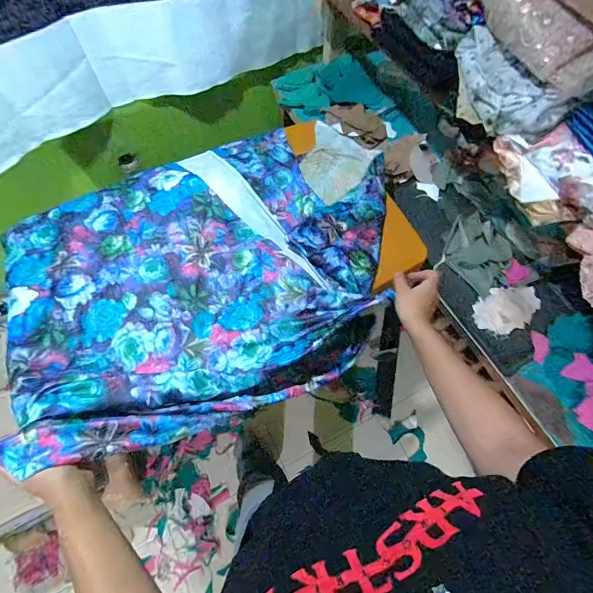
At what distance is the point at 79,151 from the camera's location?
106.9 centimetres

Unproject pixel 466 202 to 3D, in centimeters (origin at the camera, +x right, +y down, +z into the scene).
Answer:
(43.6, -24.1, 89.8)

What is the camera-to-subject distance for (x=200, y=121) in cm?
114.3

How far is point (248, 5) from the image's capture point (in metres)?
0.911

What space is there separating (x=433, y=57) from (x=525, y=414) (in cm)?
74.2

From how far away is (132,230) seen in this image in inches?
28.03

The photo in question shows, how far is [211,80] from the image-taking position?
3.259 feet

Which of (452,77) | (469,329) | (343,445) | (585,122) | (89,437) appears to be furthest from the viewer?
(343,445)

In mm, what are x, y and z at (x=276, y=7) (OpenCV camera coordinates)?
(-55, -777, 942)

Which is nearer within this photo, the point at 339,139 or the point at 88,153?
the point at 339,139

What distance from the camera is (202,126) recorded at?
115.3cm

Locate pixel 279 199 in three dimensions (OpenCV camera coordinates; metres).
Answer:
(-0.035, -0.206, 0.746)

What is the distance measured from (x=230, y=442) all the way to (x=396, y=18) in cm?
126.9

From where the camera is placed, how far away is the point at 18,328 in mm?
594

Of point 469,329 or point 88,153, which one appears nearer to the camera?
point 469,329

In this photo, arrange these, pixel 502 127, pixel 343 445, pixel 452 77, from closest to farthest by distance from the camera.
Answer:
pixel 502 127, pixel 452 77, pixel 343 445

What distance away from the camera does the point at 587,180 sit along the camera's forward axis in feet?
1.745

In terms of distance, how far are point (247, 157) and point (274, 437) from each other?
94.3cm

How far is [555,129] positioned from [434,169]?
386 millimetres

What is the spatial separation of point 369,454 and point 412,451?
15.1cm

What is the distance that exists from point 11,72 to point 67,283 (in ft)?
1.775

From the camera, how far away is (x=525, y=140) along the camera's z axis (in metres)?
0.581

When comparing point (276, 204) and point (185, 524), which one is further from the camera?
point (185, 524)
